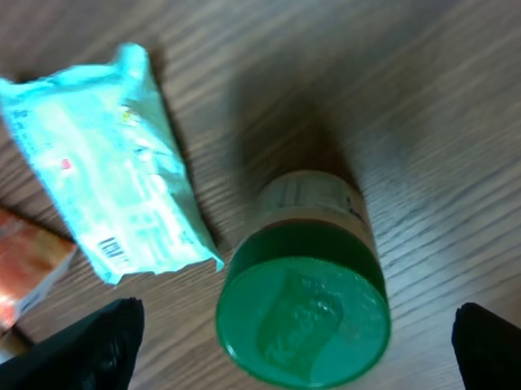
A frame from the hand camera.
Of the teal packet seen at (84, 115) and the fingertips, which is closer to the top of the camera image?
the teal packet seen at (84, 115)
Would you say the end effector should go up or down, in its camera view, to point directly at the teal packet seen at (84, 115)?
up
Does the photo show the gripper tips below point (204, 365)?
no
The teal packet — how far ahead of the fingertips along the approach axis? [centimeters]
about 9.0 cm
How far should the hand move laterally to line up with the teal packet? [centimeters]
left by 9.7 cm
